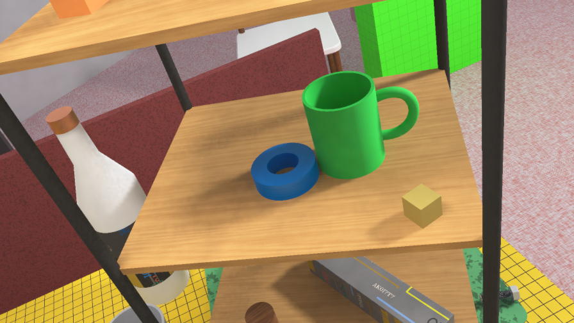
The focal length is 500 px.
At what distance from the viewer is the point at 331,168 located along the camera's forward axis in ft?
1.548

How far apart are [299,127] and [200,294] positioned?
0.294 m

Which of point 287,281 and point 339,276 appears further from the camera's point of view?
point 287,281

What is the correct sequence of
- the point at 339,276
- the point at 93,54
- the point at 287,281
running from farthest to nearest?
the point at 287,281 → the point at 339,276 → the point at 93,54

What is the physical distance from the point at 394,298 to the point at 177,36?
0.391 metres

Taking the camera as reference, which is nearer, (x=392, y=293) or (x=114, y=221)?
(x=392, y=293)

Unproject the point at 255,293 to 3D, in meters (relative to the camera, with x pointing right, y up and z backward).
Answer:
(-0.042, -0.174, -0.661)

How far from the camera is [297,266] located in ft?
2.228

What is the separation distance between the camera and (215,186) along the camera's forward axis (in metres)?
0.513

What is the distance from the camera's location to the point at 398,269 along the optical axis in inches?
25.00

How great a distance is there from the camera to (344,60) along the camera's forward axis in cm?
286.5

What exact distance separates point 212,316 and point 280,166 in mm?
259

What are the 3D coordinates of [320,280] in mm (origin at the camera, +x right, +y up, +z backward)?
(44, -155, -652)

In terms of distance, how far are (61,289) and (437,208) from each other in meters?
0.619

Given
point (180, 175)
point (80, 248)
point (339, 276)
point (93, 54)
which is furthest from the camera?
point (80, 248)

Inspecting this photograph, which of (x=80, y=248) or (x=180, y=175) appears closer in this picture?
(x=180, y=175)

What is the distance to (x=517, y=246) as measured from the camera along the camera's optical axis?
161.6 centimetres

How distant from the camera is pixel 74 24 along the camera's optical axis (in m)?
0.350

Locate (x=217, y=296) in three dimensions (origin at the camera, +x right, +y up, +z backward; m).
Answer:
(-0.094, -0.182, -0.673)

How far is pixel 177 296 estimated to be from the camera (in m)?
0.702

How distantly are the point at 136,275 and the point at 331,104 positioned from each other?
1.183ft

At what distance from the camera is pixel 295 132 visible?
0.554 meters

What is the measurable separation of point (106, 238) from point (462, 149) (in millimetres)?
430
